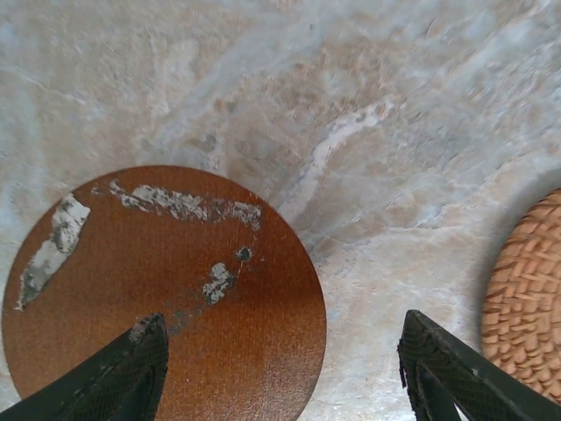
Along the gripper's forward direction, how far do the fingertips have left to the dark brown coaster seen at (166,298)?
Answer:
0.7in.
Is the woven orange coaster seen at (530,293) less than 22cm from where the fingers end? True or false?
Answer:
True.
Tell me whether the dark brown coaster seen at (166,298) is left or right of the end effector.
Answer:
Left.
